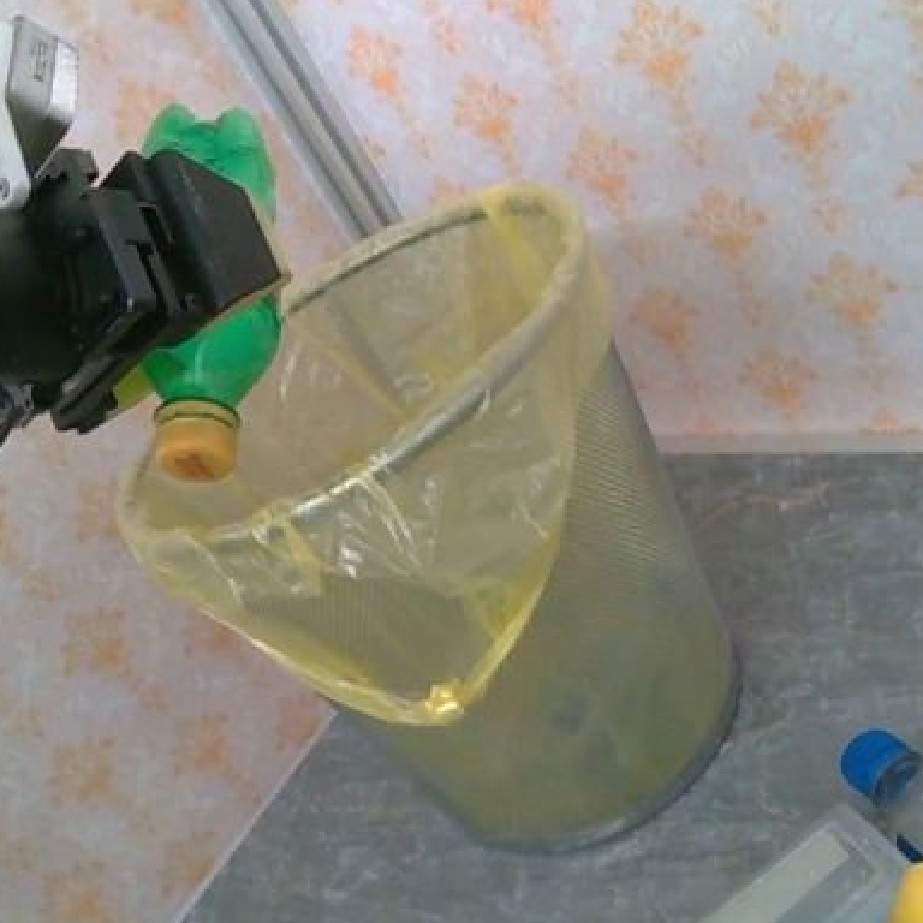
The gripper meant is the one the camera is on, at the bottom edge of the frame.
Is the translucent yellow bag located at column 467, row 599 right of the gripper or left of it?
right
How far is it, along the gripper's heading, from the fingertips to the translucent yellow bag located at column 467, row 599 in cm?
26.7 cm
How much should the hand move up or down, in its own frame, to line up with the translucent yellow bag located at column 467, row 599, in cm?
11.1 cm down
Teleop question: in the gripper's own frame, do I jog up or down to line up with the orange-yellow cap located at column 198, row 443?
down
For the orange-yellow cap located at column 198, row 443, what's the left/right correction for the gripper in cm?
8.0 cm left
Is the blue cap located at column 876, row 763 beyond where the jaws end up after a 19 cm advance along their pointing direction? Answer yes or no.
yes
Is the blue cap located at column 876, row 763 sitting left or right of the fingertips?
right
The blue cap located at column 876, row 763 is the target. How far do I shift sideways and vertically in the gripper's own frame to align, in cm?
20.9 cm right; 19.8 cm down
